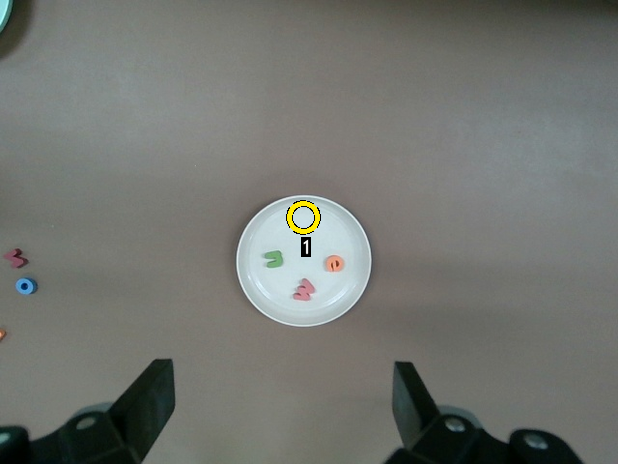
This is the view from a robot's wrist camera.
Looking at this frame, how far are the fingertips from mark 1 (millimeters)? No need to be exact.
roughly 401 millimeters
